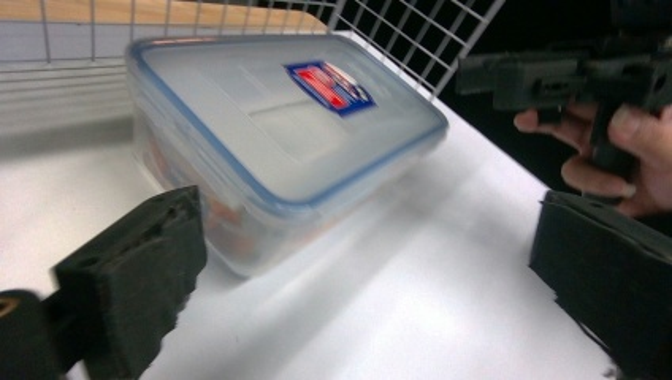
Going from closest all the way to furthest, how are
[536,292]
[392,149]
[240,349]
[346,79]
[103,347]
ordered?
[103,347] < [240,349] < [392,149] < [346,79] < [536,292]

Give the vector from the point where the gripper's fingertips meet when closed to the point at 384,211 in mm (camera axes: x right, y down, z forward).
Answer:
(31, 10, 178)

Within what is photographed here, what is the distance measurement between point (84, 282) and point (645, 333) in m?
0.10

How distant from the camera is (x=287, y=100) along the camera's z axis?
0.19m

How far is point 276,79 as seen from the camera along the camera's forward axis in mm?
196

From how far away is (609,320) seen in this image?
6.9 centimetres

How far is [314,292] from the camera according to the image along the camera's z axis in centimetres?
21.0

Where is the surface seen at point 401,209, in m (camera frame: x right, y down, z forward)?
(0.058, 0.017, 0.303)

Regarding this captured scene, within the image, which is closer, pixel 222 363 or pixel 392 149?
pixel 222 363

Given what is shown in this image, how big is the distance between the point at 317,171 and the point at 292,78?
75 mm

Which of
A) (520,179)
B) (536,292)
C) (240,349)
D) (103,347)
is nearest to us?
(103,347)

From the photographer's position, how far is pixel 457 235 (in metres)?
0.31

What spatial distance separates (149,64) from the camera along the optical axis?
15.8 cm

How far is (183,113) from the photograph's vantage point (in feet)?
0.48

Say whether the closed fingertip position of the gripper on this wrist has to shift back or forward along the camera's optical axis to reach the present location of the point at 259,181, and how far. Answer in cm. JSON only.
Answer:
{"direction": "forward", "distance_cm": 2.8}

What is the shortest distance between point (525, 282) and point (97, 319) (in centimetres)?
33.3

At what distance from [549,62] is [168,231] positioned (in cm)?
21.0

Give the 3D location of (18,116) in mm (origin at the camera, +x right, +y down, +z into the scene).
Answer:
(-174, -40, 186)

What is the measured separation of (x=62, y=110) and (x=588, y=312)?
26.2 centimetres

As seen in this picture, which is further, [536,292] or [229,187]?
[536,292]

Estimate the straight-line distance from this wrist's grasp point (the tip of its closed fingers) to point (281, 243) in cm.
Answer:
5.4

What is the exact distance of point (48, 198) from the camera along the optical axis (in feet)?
0.54

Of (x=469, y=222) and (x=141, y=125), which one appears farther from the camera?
(x=469, y=222)

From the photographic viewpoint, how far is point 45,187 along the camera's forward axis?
0.17m

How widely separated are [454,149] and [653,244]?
1.267ft

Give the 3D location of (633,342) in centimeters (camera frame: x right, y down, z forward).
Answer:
(5.7, 2.9, 6.5)

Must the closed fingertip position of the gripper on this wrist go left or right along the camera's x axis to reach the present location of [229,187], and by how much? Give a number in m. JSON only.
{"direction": "left", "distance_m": 0.054}
